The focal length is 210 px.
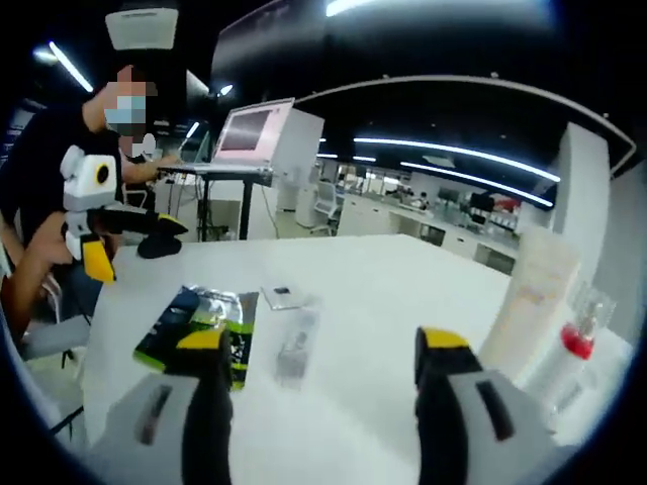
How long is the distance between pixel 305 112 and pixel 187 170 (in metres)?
5.024

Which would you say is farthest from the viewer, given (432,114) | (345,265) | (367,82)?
(432,114)

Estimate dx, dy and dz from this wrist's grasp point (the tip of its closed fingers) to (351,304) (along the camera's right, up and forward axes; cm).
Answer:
(3.4, -4.6, 20.0)

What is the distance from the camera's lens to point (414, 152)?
4.698 metres

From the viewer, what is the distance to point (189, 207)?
1506mm

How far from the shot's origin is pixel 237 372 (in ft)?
0.520

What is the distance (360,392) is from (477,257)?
7.995ft

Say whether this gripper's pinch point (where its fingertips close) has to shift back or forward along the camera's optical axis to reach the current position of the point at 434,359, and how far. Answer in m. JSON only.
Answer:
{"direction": "back", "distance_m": 0.056}

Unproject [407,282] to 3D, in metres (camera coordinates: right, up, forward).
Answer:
(0.194, -0.095, 0.453)

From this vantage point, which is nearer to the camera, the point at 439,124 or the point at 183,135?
the point at 439,124

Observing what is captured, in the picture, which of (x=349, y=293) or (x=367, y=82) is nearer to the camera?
(x=349, y=293)

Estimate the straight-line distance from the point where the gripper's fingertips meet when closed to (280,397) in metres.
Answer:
0.096

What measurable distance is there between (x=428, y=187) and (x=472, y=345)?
552.7cm

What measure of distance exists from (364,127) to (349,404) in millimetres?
5499

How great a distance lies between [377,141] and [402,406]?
5.492 metres

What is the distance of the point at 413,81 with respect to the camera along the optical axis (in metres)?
2.234

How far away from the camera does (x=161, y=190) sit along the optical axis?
1.338m

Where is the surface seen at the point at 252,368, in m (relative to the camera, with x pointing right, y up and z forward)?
(-0.068, -0.123, 0.170)

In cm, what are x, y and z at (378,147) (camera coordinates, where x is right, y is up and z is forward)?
(143.6, 242.7, 497.9)

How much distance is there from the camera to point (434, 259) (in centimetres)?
70.0

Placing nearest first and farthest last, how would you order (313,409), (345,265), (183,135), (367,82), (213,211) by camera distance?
(313,409) < (345,265) < (213,211) < (367,82) < (183,135)

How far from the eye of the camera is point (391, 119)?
12.647 ft

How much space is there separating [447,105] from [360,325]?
3.695 m

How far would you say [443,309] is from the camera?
35.1cm

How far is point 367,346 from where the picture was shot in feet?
0.771

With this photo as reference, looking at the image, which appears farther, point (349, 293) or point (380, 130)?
point (380, 130)

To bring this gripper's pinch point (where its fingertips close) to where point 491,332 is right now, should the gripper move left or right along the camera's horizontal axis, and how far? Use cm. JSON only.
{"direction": "right", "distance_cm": 11.6}
